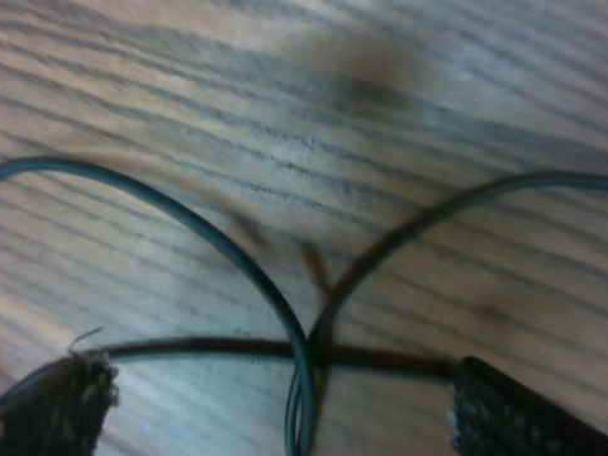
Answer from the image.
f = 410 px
Depth of the spot at pixel column 516, row 184 from the viewer?
Roughly 0.107 meters
The spot at pixel column 199, row 316 is how far from the camera?
Roughly 0.130 meters
i need the depth for the spot at pixel column 19, row 276
Roughly 0.135 meters
Is the spot at pixel column 280, row 322 nearer than 0.2 meters to the camera or not?
Yep
